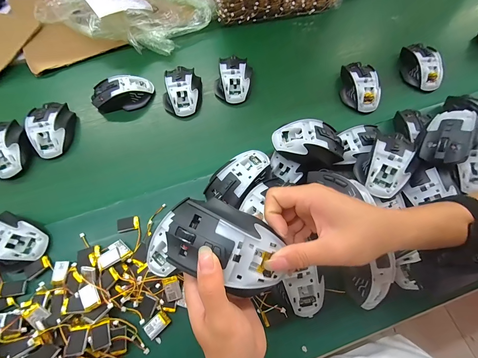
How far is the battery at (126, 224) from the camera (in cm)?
39.0
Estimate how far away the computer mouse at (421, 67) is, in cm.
51.4
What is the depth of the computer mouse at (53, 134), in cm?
45.9
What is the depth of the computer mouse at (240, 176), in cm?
38.8
